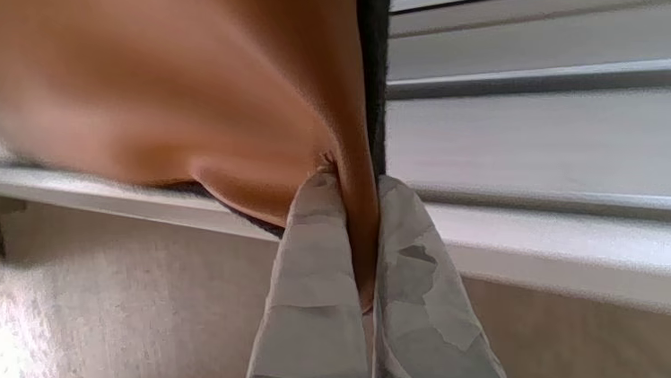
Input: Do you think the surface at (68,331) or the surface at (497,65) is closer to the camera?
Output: The surface at (497,65).
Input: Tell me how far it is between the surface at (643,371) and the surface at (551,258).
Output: 9.5 cm.
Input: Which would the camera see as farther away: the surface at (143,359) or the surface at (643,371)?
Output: The surface at (143,359).
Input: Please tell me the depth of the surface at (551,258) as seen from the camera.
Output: 21.9 cm.
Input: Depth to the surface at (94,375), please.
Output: 60.5 cm.
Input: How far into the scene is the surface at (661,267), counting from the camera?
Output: 19.7 cm.
